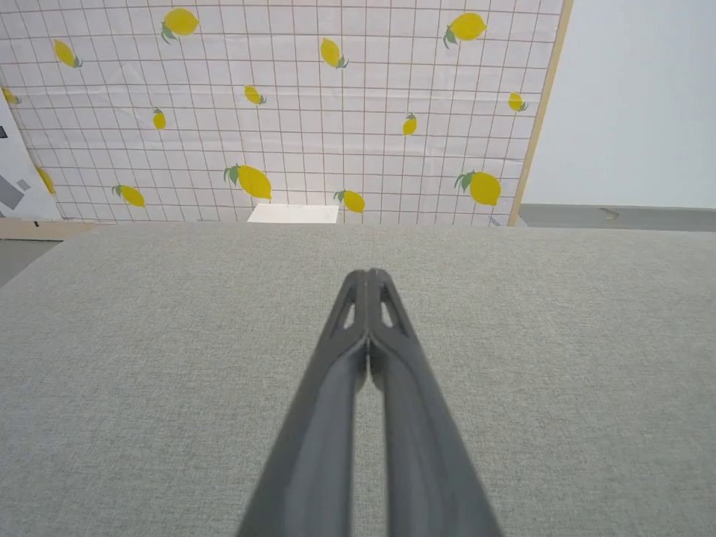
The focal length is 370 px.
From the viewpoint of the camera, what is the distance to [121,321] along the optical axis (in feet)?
1.027

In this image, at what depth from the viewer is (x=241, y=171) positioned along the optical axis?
0.928m

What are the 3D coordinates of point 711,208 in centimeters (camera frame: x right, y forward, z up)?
(113.8, 114.2, 19.3)

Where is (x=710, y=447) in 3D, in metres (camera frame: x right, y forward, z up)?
(0.220, 0.223, -0.112)

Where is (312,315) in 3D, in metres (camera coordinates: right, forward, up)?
(-0.040, 0.313, -0.039)

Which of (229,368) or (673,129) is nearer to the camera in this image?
(229,368)

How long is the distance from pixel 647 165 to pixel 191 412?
1328 mm

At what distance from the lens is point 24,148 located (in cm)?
89.2

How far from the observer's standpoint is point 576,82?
92.4 centimetres

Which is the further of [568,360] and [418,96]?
[418,96]

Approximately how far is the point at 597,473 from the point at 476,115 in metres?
0.792

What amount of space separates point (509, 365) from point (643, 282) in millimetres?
196

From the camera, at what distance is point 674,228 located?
120.3 centimetres

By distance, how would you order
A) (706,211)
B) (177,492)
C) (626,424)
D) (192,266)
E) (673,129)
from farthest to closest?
1. (706,211)
2. (673,129)
3. (192,266)
4. (626,424)
5. (177,492)

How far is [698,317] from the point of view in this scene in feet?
1.032

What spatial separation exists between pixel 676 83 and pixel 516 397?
1145 mm

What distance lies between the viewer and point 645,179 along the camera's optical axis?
1085 millimetres

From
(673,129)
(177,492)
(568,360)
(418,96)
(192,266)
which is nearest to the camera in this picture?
(177,492)

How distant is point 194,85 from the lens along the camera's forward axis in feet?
2.637

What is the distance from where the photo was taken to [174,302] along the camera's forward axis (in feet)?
1.086

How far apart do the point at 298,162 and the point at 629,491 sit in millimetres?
864

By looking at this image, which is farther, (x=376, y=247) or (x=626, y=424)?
(x=376, y=247)

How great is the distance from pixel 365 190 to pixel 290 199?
202 mm
